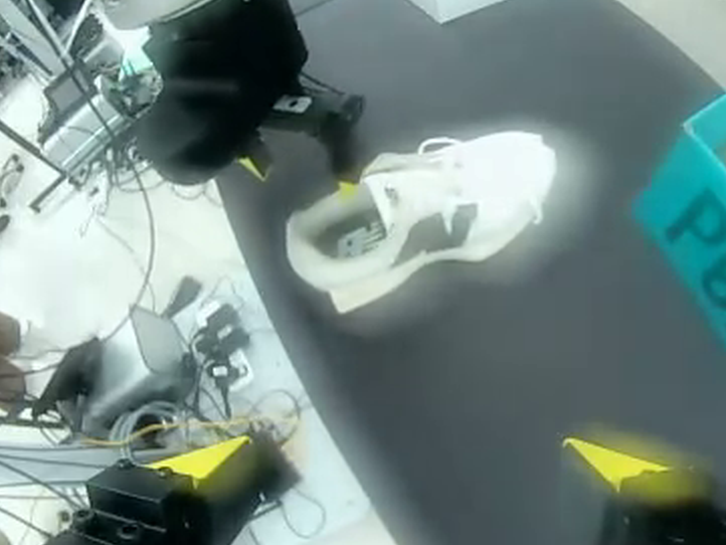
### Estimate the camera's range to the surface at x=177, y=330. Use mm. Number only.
1244

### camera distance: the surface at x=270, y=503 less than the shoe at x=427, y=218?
no

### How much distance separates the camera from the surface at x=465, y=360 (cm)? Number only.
39.9

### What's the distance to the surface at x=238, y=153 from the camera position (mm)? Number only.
221

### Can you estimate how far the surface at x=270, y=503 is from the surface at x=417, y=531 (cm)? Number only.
81.4

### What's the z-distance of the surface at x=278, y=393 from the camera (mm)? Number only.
1106

